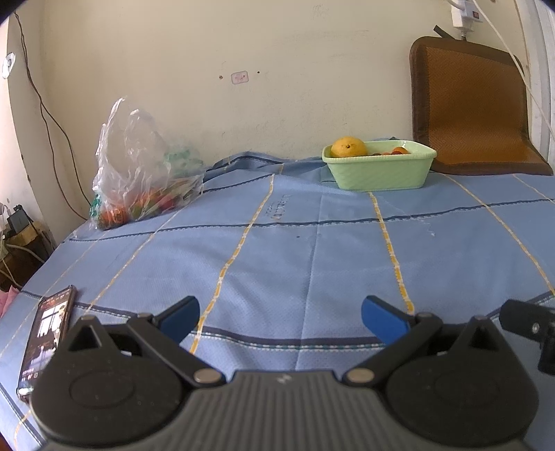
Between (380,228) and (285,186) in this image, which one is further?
(285,186)

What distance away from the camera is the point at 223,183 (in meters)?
0.48

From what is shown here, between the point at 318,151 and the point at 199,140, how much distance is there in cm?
25.8

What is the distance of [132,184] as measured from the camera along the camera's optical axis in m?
0.39

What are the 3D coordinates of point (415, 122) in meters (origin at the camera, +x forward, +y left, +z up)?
(0.449, -0.272, 0.240)

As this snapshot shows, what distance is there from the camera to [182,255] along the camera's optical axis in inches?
11.11

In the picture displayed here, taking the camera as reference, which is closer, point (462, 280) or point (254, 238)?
point (462, 280)

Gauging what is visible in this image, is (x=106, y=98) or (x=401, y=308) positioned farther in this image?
(x=106, y=98)

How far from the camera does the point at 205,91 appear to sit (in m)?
0.46

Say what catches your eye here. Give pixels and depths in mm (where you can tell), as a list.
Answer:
- pale green dish (380,171): 327 mm
- phone (45,334)
- yellow-orange fruit (348,146): 414 mm
- clear plastic bag (138,173)

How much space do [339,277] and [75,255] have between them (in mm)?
437

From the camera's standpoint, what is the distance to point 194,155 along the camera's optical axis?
0.48 m

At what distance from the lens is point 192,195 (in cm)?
46.6

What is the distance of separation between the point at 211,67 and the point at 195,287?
445mm

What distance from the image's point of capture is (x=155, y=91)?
0.45 meters

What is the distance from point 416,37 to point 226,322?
1.957 feet

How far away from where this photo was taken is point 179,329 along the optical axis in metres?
0.11

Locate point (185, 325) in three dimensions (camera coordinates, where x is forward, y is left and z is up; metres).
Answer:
(0.119, 0.050, -0.044)
